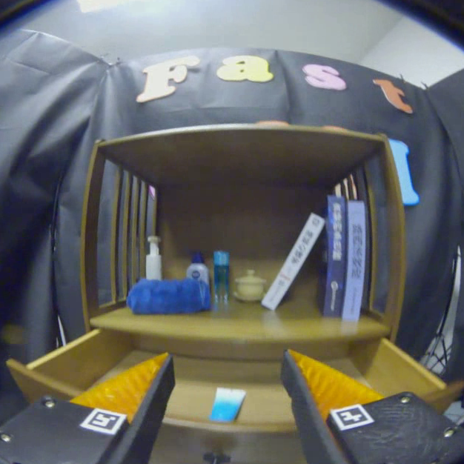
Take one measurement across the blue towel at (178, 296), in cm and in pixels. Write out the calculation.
Actual size ≈ 16.4 cm
Edge pixels: (127, 296), (210, 296)
Size in pixels = 210 − 127 = 83 px
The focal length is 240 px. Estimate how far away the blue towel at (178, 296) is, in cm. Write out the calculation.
Distance from the camera = focal length × actual size / size in pixels = 240 × 16.4 / 83 = 47.4 cm
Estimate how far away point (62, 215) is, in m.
0.670
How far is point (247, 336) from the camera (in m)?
0.347
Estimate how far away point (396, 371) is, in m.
0.260
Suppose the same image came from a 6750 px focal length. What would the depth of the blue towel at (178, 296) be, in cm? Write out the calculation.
Distance from the camera = focal length × actual size / size in pixels = 6750 × 16.4 / 83 = 1333.7 cm
